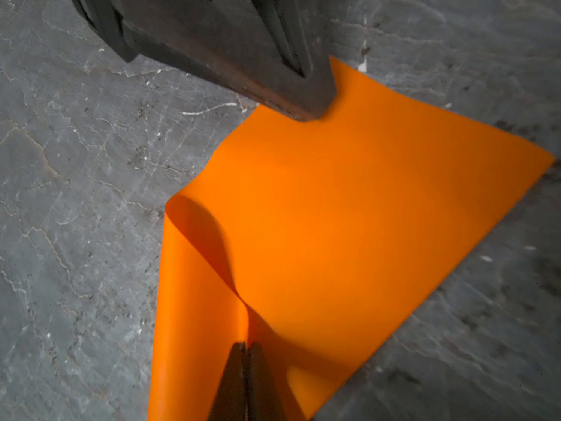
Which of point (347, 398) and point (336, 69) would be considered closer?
point (347, 398)

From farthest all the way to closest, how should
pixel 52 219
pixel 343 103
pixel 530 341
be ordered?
pixel 52 219 > pixel 343 103 > pixel 530 341

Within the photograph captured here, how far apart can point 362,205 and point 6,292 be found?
0.683ft

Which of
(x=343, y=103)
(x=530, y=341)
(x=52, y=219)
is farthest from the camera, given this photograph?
(x=52, y=219)

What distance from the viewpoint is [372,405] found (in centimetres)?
8.8

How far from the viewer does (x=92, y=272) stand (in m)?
0.123

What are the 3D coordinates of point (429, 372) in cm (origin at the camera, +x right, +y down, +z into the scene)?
(4.6, 4.8, 8.7)

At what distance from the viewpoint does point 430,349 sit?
8.8 cm

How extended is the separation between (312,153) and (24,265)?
0.181m

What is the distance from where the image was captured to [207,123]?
0.128m

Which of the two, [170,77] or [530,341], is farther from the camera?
[170,77]

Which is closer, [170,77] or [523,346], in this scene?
[523,346]

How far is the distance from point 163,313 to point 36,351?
0.297ft

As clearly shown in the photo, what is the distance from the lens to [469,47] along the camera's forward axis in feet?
0.353

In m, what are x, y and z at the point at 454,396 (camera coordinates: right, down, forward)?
(0.052, 0.053, 0.085)

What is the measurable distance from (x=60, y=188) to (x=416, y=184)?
0.193m

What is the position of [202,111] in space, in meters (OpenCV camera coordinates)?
(-0.043, -0.049, 0.130)

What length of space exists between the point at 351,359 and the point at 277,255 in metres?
0.042

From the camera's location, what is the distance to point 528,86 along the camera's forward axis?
3.95 inches

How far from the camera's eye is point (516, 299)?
0.286 feet

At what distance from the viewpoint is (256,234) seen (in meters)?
0.106

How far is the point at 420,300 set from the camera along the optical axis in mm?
90

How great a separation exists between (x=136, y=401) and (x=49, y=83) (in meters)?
0.216
